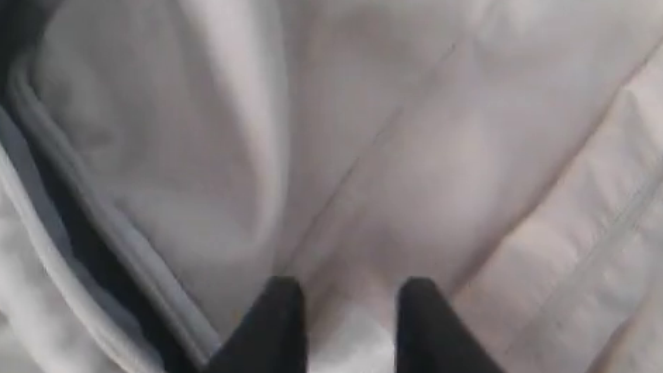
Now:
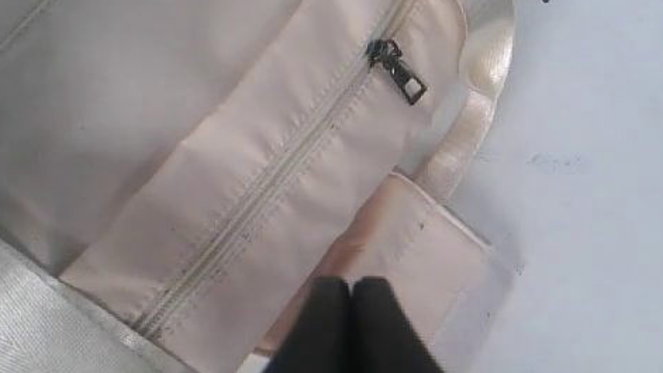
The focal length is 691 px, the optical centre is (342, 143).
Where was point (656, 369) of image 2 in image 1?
out of view
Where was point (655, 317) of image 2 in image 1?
out of view
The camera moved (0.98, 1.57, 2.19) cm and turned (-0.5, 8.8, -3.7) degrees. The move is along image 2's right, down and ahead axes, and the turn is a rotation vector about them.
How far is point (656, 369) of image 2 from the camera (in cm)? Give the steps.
In image 1: out of view, so can't triangulate
Depth ≈ 35.9 cm
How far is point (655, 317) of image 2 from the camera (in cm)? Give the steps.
In image 1: out of view, so can't triangulate
Depth ≈ 36.6 cm
